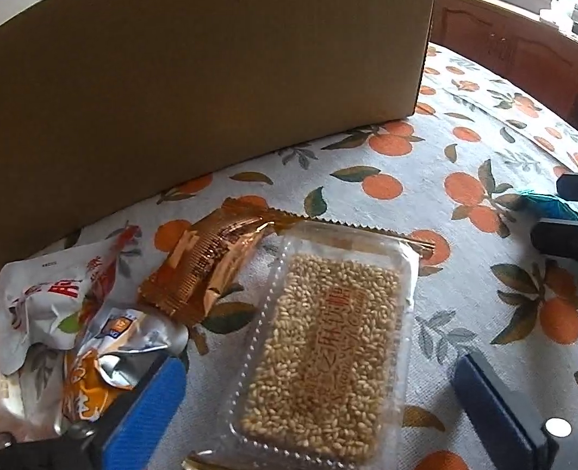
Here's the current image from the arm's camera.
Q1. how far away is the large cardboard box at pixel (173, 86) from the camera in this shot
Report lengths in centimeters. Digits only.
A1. 13.6

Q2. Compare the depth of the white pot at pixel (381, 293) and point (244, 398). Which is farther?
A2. Not in view

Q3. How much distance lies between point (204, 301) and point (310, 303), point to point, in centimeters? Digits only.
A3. 3.9

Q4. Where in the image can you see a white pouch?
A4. (48, 300)

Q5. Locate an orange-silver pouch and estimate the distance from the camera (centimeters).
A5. (107, 364), 9.8 cm

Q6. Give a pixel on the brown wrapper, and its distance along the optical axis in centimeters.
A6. (211, 261), 12.3 cm

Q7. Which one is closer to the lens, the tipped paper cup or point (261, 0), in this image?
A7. Can't see any tipped paper cup

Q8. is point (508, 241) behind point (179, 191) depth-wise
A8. No

